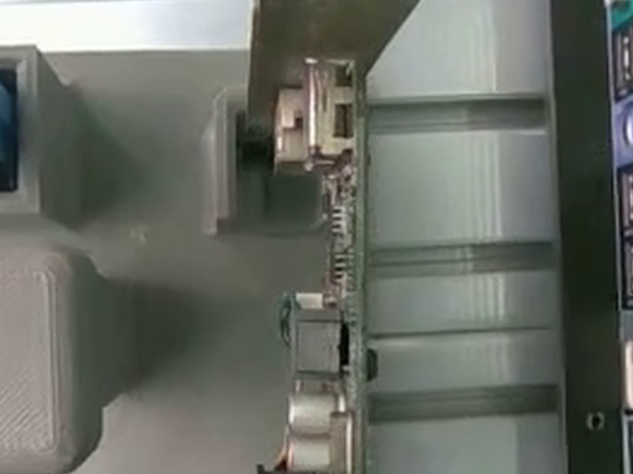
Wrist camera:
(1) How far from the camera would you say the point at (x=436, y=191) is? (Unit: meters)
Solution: 0.268
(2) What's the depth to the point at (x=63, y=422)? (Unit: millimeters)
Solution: 114
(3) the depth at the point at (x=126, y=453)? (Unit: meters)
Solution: 0.249
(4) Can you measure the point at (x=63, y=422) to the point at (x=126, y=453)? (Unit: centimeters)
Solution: 14.1
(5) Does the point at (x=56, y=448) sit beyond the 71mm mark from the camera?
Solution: Yes
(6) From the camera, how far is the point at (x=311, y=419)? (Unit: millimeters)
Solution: 145
